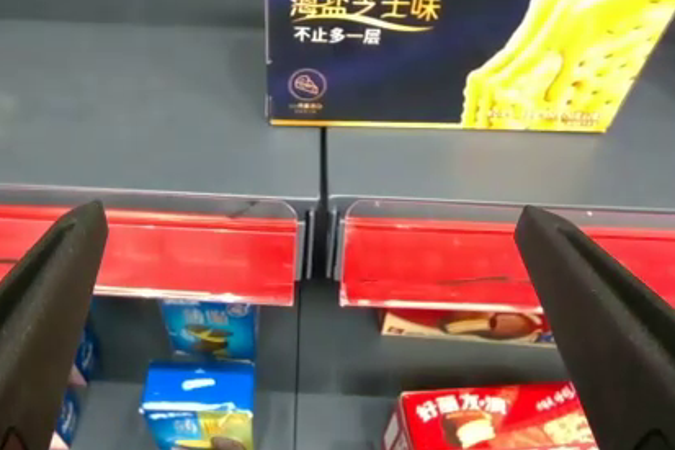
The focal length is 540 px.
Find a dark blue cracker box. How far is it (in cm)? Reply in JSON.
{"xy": [466, 33], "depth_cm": 22.3}
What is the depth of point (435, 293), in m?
0.240
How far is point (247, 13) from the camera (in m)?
0.328
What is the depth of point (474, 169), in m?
0.243
